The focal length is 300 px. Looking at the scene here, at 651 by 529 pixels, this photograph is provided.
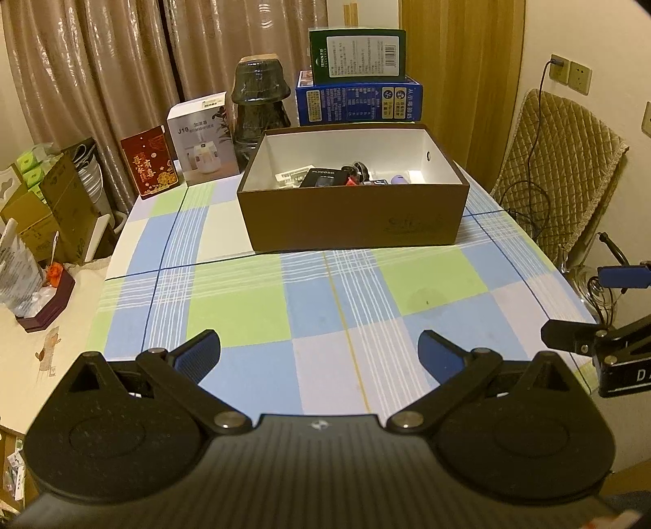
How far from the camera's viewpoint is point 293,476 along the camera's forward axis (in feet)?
0.144

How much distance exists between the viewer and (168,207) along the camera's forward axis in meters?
0.608

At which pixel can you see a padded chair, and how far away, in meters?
(569, 170), 0.646 meters

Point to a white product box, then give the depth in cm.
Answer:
(203,138), 59.3 cm

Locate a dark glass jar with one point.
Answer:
[260, 106]

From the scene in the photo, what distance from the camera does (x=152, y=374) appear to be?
7.4cm

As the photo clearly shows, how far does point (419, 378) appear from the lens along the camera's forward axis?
0.317 metres

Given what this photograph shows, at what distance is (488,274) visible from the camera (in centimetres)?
41.9

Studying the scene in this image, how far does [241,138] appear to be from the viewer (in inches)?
24.06

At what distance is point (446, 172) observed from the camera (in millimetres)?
475

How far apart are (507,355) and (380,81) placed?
1.859ft

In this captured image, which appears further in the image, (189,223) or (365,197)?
(189,223)

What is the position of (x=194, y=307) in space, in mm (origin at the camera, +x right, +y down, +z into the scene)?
(-183, 71, 415)

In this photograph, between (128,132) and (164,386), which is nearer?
(164,386)

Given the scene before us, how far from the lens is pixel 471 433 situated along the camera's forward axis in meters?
0.051

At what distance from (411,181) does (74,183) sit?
4.557 feet

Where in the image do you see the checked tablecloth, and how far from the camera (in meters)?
(243, 301), 0.420 meters

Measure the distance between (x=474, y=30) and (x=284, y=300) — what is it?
944 millimetres

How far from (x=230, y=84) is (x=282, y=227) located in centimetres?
127.5

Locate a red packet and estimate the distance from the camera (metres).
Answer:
(150, 160), 0.584 metres

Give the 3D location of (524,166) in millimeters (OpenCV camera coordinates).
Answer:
(698, -316, 830)

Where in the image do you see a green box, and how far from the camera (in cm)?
[357, 55], 51.7 cm

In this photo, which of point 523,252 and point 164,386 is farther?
point 523,252
